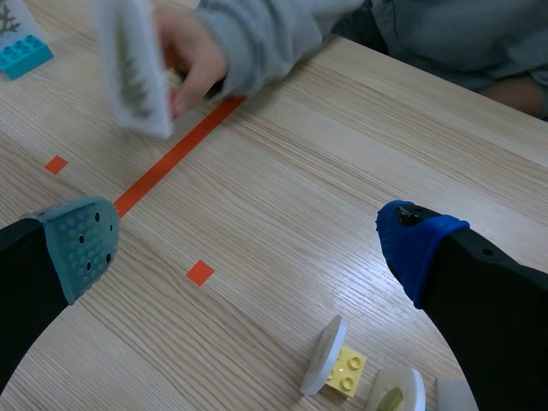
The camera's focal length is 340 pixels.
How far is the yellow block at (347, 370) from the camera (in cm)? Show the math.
Real span ≈ 3.2 cm
Edge pixels: (338, 391), (356, 353)
Span in pixels = √((356 − 338)² + (391 − 353)²) = 42 px
Depth = focal length × real span / span in pixels = 340 × 3.2 / 42 = 25.9 cm
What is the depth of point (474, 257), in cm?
7.5
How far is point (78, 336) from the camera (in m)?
0.29
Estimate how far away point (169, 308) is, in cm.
30.2
